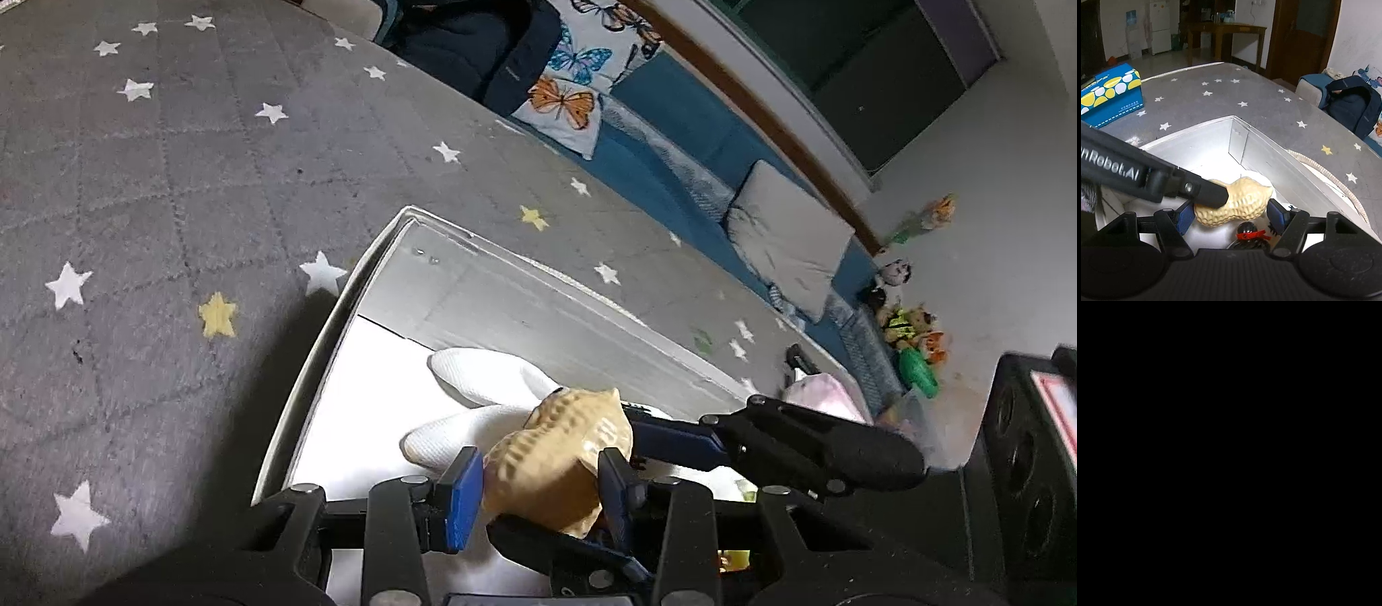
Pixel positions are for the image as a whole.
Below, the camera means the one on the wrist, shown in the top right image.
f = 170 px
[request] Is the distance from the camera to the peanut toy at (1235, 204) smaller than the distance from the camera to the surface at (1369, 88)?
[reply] Yes.
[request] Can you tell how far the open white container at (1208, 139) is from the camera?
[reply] 0.22 m.
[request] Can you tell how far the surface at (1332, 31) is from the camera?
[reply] 1.25 m.
